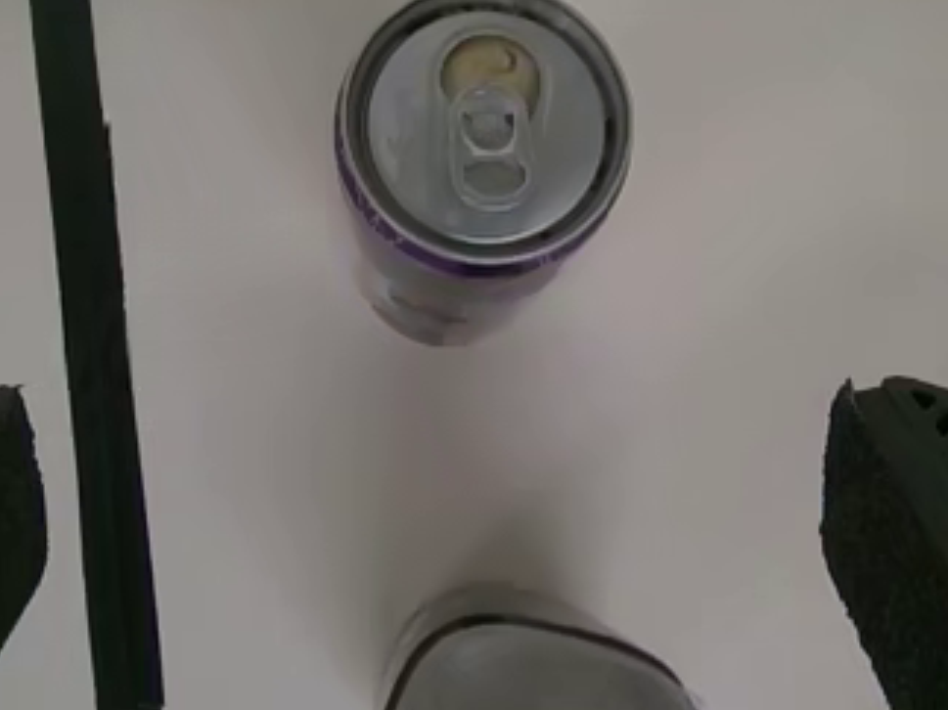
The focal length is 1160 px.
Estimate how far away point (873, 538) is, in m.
0.10
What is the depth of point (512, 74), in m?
0.22
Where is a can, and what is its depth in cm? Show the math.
Position in the image: (485, 110)
Endpoints: (365, 51), (568, 254)
Span in pixels = √((568 - 365)² + (254 - 51)²) = 287 px
Real span ≈ 5.4 cm
Depth = focal length · real span / span in pixels = 1160 · 5.4 / 287 = 21.8 cm
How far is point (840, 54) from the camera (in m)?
0.39
